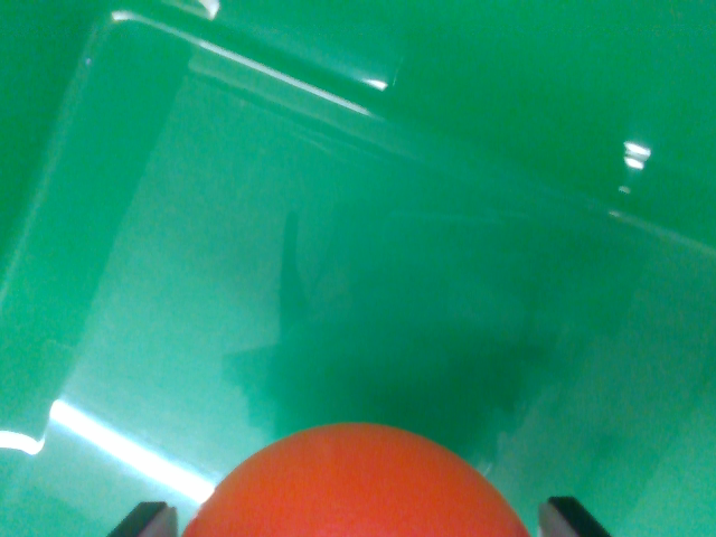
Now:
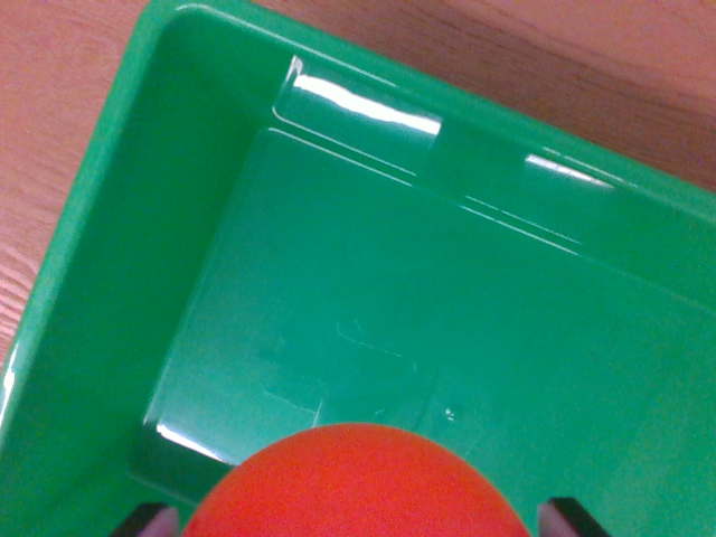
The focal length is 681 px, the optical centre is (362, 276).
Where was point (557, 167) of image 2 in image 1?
out of view
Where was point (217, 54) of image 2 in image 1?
out of view
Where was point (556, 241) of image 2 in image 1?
out of view
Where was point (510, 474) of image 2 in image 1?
out of view
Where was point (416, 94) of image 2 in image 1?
out of view
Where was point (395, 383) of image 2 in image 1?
out of view
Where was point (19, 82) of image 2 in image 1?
out of view
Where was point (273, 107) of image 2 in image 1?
out of view
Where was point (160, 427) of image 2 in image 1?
out of view
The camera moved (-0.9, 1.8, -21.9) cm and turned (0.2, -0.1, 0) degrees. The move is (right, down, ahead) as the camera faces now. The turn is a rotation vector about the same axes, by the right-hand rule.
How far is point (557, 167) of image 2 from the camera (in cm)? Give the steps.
Same point in image 1: out of view, so can't triangulate
Depth: about 28.4 cm
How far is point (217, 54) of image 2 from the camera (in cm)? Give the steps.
Same point in image 1: out of view, so can't triangulate
Depth: about 30.5 cm
